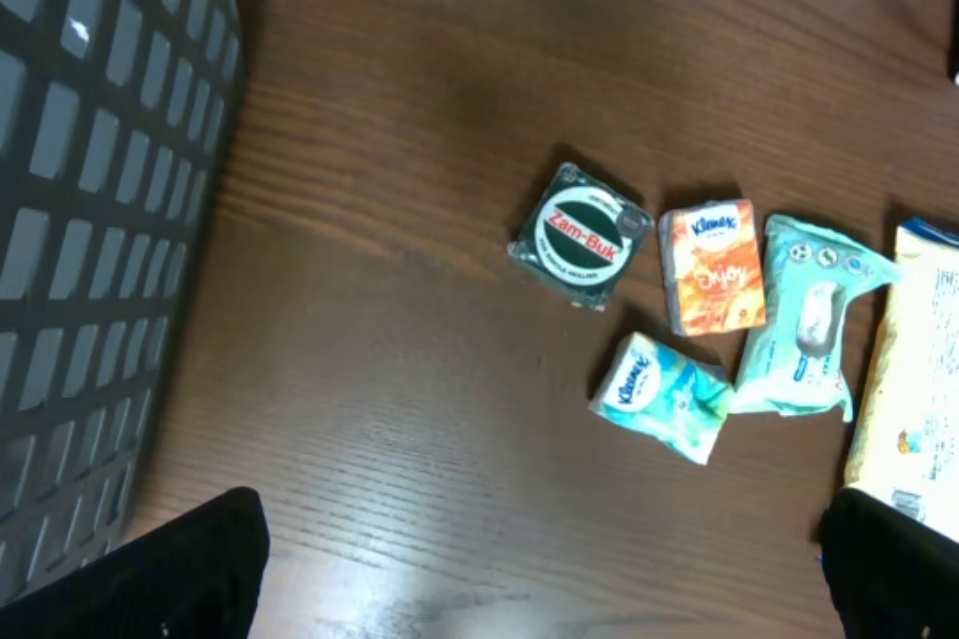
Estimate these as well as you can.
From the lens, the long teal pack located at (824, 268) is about 13.2 inches away.
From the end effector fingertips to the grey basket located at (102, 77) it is 7.6 inches.
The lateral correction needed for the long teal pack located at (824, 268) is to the right.
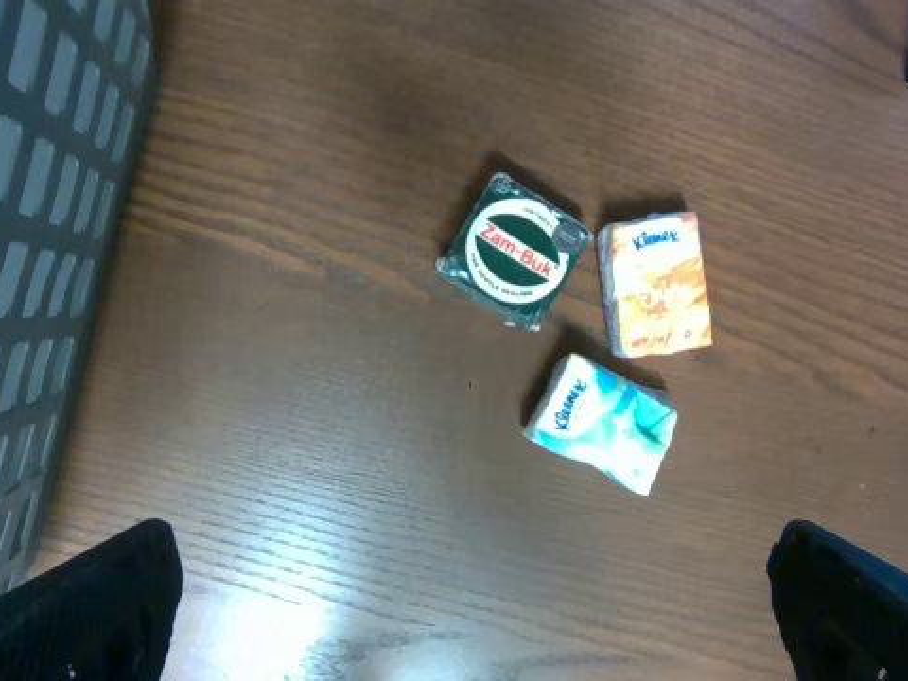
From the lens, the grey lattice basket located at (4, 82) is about 6.9 inches away.
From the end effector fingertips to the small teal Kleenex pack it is 9.4 inches.
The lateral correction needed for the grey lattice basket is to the left.
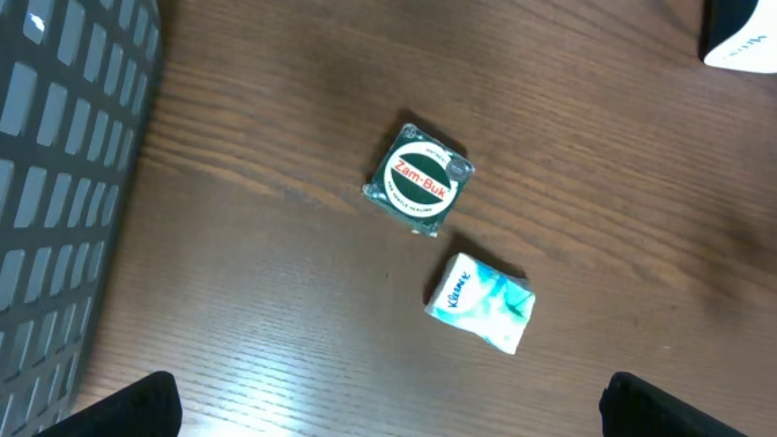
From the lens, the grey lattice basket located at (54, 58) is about 6.9 inches away.
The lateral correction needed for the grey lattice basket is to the left.
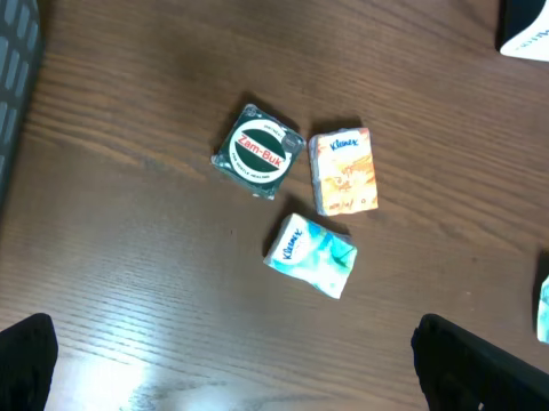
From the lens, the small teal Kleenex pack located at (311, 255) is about 12.7 inches away.
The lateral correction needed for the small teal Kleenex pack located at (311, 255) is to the right.
